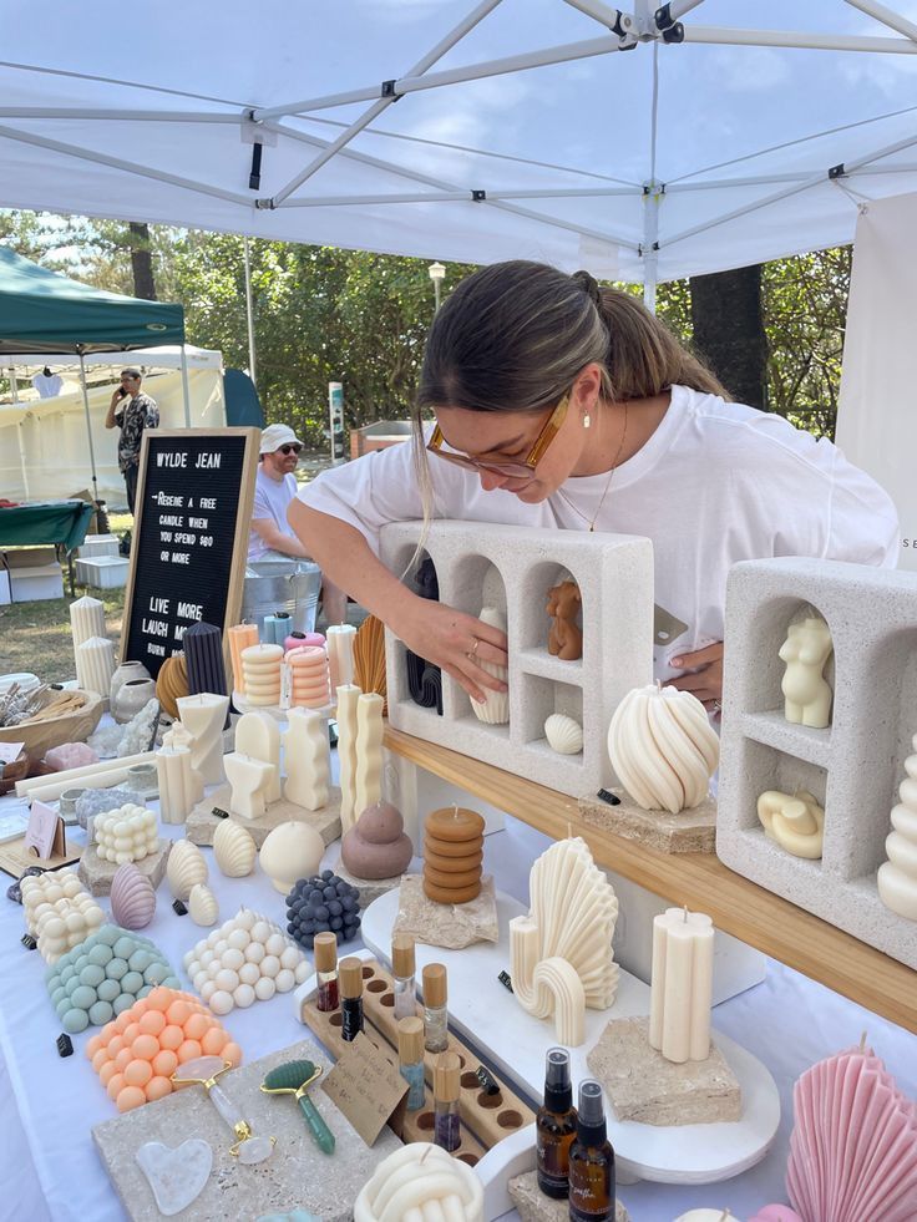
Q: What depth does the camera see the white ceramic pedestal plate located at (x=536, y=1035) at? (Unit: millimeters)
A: 966
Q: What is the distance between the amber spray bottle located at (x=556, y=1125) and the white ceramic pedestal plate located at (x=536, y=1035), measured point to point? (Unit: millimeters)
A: 140
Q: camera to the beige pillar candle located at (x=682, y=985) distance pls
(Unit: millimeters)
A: 881
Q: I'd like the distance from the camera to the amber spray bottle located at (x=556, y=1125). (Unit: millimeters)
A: 827
